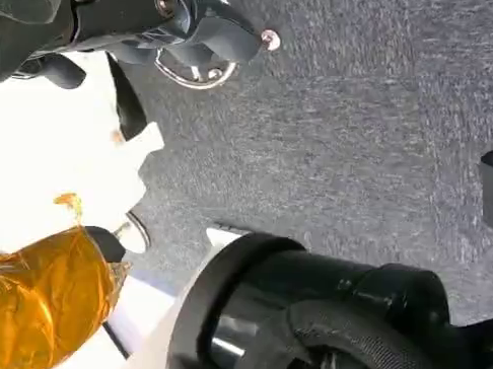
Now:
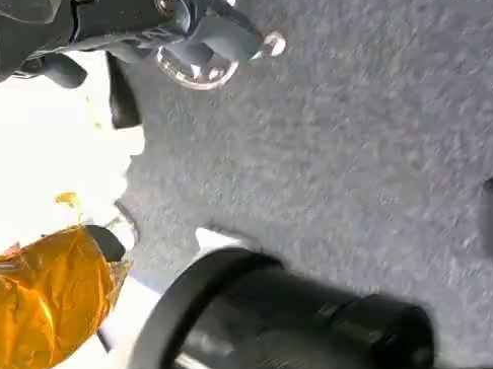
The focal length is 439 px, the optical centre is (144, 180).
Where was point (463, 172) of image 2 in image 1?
[465, 151]
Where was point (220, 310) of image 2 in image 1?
[247, 293]
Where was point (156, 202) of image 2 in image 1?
[165, 205]
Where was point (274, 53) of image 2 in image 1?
[270, 48]
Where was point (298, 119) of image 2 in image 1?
[299, 111]
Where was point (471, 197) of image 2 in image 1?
[475, 174]
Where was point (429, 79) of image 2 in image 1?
[424, 63]
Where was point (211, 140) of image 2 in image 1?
[215, 139]
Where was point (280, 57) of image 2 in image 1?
[276, 52]
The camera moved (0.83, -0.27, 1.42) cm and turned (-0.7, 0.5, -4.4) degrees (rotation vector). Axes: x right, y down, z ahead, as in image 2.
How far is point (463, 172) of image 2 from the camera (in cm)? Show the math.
Match in image 1: (465, 151)
Lens distortion: small
Corrected for the turn = (465, 151) rotated by (0.7, -0.5, 4.4) degrees = (461, 170)
Disparity in x = 461 - 463 = -2 px, too small to triangulate
Depth ≈ 56.0 cm
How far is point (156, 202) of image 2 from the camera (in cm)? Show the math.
Match in image 1: (165, 205)
Lens distortion: small
Corrected for the turn = (165, 205) rotated by (0.7, -0.5, 4.4) degrees = (159, 201)
Disparity in x = 159 - 156 = 3 px, too small to triangulate
Depth ≈ 103.7 cm
